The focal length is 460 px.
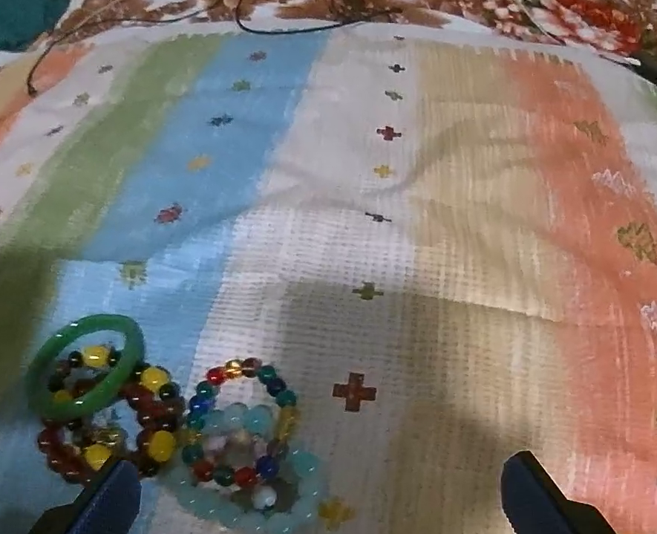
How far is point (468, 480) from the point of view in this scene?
0.595ft

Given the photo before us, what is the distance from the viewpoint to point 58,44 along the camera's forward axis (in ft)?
1.90

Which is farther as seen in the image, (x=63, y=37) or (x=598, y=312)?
(x=63, y=37)

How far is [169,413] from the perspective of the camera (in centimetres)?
20.4

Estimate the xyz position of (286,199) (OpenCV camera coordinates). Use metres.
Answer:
(-0.027, -0.045, 0.300)

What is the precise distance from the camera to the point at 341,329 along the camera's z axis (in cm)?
23.4

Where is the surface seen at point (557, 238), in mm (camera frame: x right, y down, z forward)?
(149, -23, 272)

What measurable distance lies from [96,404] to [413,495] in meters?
0.16

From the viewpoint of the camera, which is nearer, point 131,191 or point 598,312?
point 598,312

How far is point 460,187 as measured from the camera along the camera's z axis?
303mm

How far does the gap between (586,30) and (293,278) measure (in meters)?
0.60

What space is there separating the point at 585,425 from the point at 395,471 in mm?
102

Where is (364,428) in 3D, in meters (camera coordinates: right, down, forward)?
(0.017, 0.074, 0.200)

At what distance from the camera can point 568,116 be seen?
0.38m

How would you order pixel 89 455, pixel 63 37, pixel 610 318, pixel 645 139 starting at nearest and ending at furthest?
pixel 89 455 < pixel 610 318 < pixel 645 139 < pixel 63 37

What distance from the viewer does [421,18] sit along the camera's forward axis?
21.01 inches

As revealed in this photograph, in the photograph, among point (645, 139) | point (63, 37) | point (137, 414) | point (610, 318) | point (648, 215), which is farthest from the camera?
point (63, 37)

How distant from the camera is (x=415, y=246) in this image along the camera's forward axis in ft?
0.87

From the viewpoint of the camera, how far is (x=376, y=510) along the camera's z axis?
175mm

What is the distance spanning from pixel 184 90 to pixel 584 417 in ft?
1.42

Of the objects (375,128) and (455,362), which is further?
(375,128)

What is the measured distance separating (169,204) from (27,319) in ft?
0.42

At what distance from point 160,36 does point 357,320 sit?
517mm
